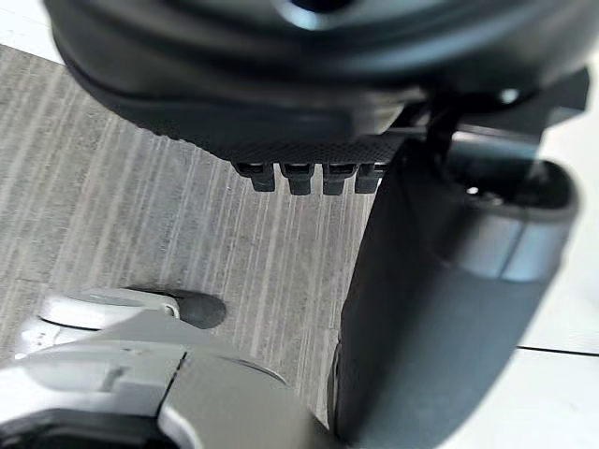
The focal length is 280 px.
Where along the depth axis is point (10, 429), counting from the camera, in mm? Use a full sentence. In camera coordinates, point (10, 429) has a depth of 62 mm.
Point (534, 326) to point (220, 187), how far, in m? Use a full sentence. Measured in 3D, the distance from point (534, 326) to point (220, 187) is 0.622 m.
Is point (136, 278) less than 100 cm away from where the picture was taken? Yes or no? yes
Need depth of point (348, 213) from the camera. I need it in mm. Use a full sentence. From where the picture was taken, point (348, 213) is about 777 mm away.
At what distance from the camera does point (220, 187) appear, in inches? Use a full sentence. From the lens, point (220, 187) is about 25.3 in away.
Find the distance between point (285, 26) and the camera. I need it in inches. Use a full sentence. Point (285, 26) has a depth from the camera of 1.6 in.
